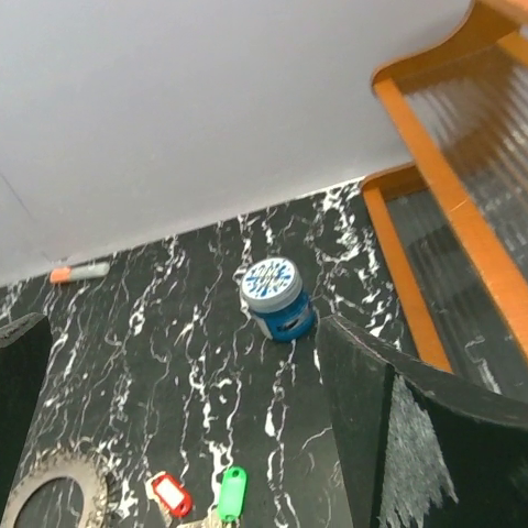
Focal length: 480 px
For the red-headed key @ x=172, y=494 versus the blue-and-white canister in the camera frame, the vertical direction is down.
Carrying the red-headed key @ x=172, y=494 to the blue-and-white canister means a horizontal move to the right in the frame.
Vertical direction in the photo, the blue-and-white canister to the green key @ x=235, y=477: down.
